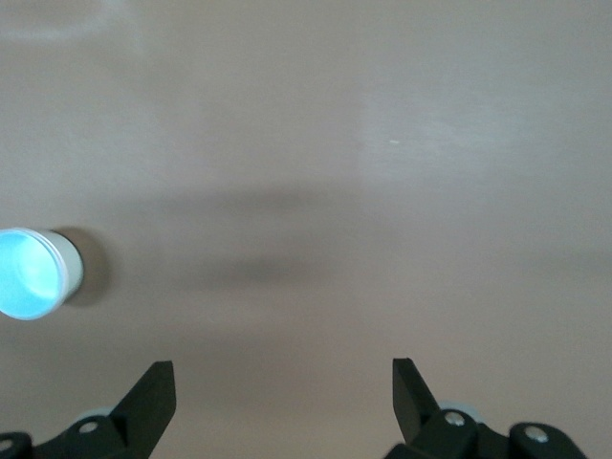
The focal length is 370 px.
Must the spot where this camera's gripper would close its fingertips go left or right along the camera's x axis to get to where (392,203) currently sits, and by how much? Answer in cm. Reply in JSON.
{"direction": "right", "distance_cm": 11.6}

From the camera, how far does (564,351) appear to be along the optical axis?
1.514ft

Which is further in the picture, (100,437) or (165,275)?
(165,275)

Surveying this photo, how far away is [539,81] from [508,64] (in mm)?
41

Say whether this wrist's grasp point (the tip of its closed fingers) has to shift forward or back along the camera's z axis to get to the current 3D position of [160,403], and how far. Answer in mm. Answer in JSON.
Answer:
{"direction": "back", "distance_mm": 29}

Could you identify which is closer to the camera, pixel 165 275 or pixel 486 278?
pixel 486 278

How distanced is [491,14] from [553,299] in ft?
1.129

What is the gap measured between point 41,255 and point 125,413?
0.502m

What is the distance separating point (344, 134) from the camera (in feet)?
1.495

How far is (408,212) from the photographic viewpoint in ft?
1.512

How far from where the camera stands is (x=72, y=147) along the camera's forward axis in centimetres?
50.7

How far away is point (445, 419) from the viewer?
103mm

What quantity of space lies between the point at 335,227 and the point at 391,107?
6.34 inches

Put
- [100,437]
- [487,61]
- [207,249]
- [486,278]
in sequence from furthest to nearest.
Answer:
[207,249]
[486,278]
[487,61]
[100,437]

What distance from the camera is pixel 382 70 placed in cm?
43.7

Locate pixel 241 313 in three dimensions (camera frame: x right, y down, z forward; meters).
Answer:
(-0.094, 0.115, 0.517)

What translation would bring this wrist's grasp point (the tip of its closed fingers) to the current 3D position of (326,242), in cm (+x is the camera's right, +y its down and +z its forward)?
(3.4, -4.5, 31.8)

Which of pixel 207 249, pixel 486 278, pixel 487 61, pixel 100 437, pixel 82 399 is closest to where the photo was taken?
pixel 100 437

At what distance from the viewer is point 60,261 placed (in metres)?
0.473

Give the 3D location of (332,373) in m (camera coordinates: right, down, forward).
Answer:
(0.033, 0.198, 0.513)

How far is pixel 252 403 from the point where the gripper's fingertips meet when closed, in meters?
0.427

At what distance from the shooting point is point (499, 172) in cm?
43.8

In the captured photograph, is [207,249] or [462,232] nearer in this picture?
[462,232]

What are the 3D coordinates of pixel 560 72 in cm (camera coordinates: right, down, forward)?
(28.4, -17.9, 41.2)

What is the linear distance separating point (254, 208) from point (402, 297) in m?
0.224

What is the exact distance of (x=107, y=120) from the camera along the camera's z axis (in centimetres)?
49.4

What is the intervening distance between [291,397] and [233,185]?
310mm
